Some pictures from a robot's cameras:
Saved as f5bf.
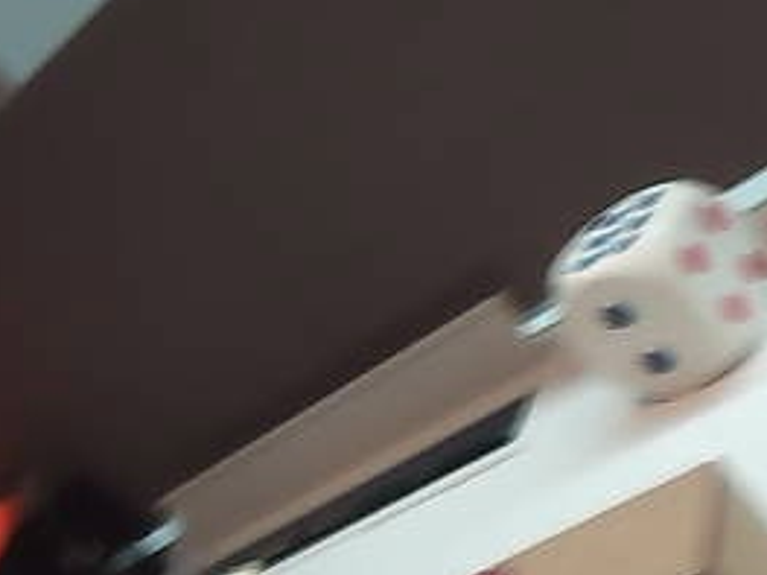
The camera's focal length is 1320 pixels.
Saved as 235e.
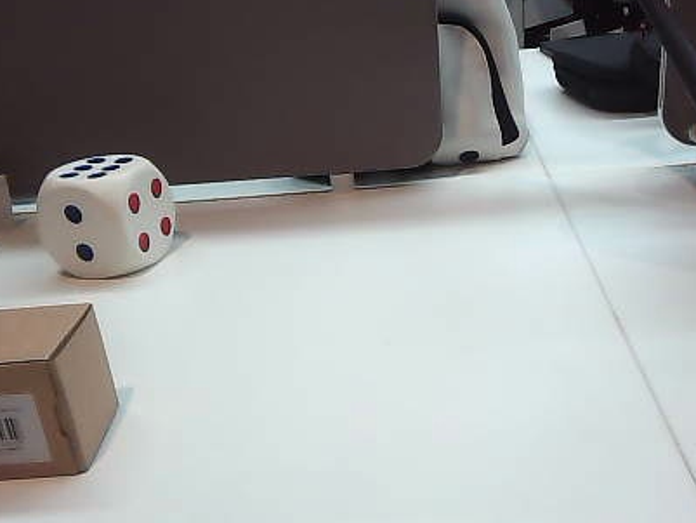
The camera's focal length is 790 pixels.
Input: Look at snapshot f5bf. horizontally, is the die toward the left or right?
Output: right
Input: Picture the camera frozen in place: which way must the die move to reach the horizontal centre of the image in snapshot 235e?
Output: right
